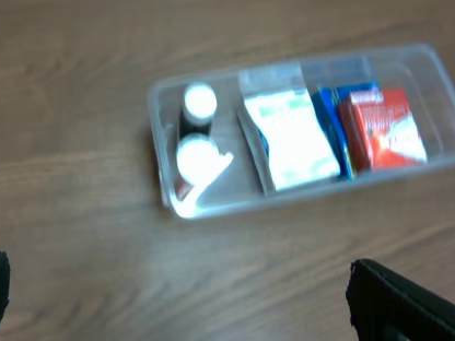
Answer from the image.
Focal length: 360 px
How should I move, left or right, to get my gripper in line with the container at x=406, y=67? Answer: Right.
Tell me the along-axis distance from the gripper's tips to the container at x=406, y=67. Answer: 32.7 centimeters in the pointing direction.
